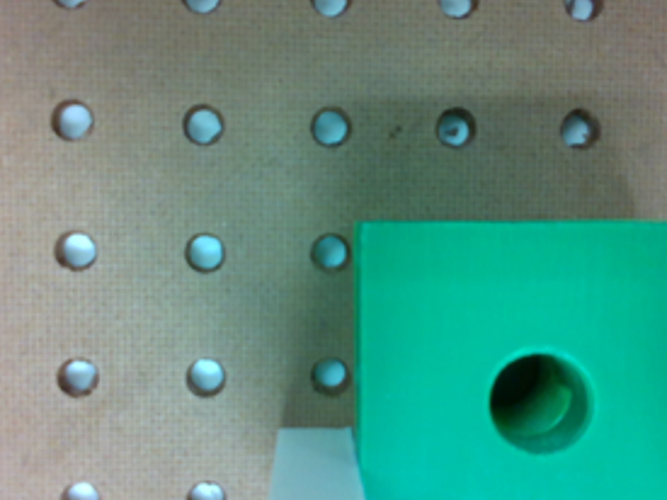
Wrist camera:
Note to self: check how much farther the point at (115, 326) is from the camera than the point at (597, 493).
3.1 cm
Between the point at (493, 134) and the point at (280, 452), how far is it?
7.6 cm
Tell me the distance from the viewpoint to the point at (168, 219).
14.9 cm
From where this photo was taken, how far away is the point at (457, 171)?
15.1 cm
